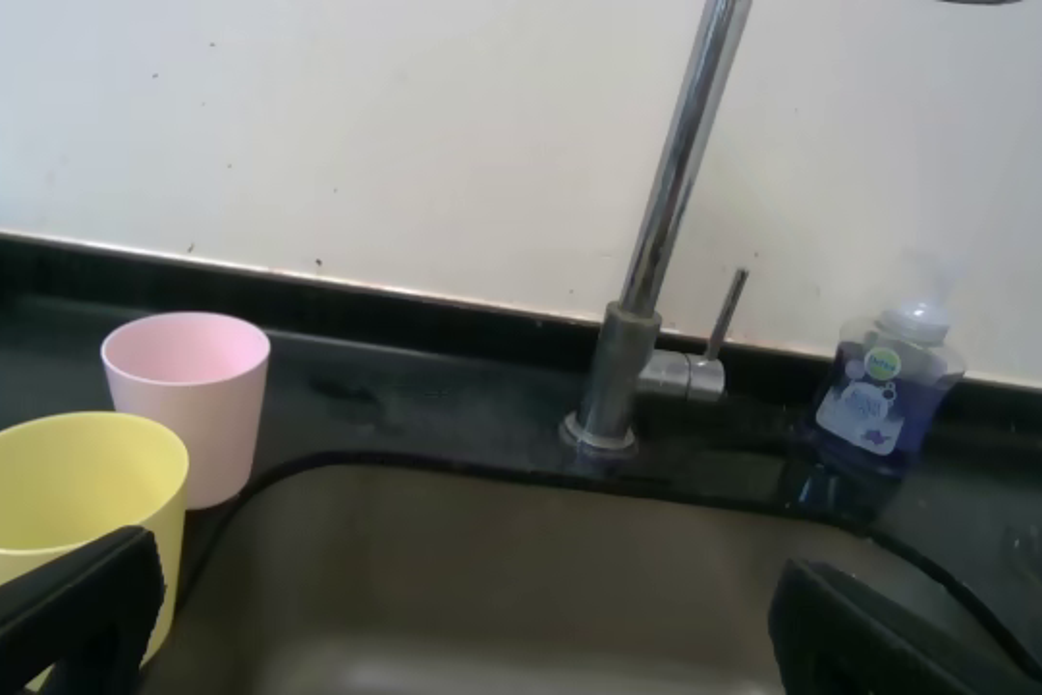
**On the horizontal interval spanning the centers of the soap bottle @ (896, 373) and the faucet, which end, right or left, is the soap bottle @ (896, 373) at?
A) left B) right**
B)

**After flipping this image so top swaps with bottom, is the soap bottle @ (896, 373) on the right or left?
A) right B) left**
A)

**If the faucet is pushed straight away from the yellow cup @ (76, 473), which way does the faucet slide in the image, right or left?
A) right B) left**
A)

**If you kept only the pixel columns with index below width / 2, would the pink cup @ (184, 358) still be visible?
A) yes B) no**
A)

**After the wrist spins the camera 180 degrees about its viewing axis, where does the pink cup @ (184, 358) appear, right or left?
A) right B) left**
A)

